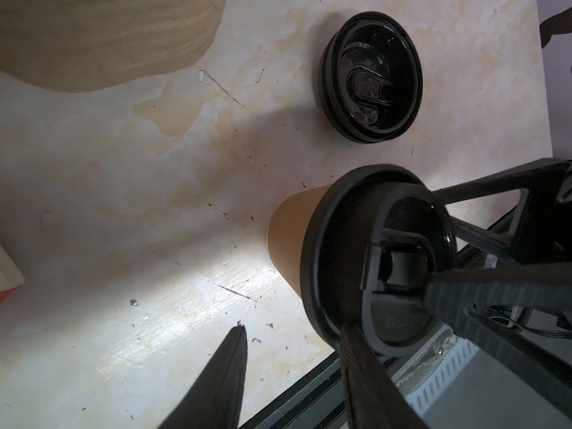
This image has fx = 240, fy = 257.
Let me know whether point (518, 298) is farther from the camera than 3.7 cm. Write 1 for yes and 0 for no.
=> 1
Okay, how far behind point (77, 319) does point (452, 50) sit (cm)? Roughly is fine.
=> ~13 cm.
distance camera point (40, 95)
(in cm) Roughly is fine.
=> ~13 cm.
Point (491, 407) vs point (68, 114), which is nearer the lens?
=> Point (68, 114).
